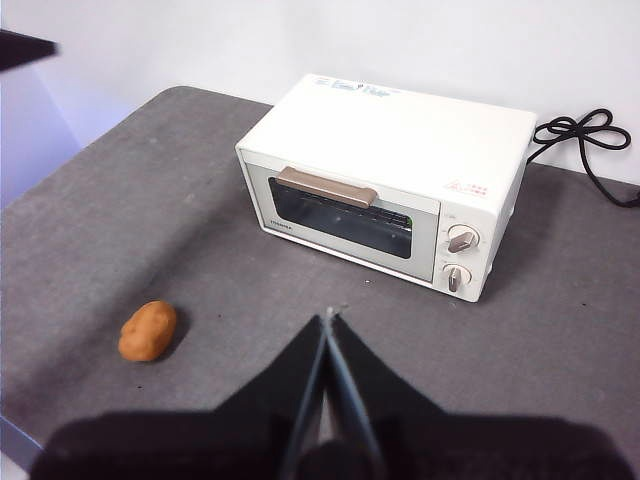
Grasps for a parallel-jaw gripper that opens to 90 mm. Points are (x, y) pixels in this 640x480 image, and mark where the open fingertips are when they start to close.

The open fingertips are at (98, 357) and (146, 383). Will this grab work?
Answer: No

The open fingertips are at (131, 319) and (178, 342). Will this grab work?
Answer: Yes

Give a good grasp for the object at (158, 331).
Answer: [[117, 352], [179, 331]]

